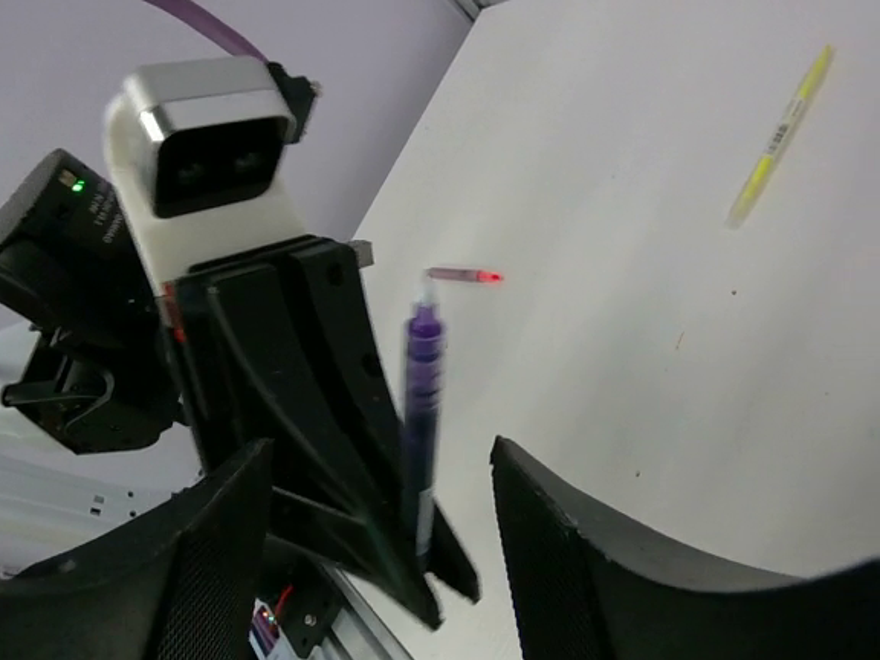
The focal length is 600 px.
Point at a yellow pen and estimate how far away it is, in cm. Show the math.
Location: (799, 103)
Opposite edges: (731, 227), (830, 48)
Size in the image = √((830 - 731)² + (227 - 48)²) = 205 px
True size ≈ 14.5 cm
Depth = focal length · true size / size in the image = 600 · 14.5 / 205 = 42.4 cm
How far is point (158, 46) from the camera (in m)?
0.697
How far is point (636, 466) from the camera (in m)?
0.395
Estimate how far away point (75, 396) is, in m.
0.285
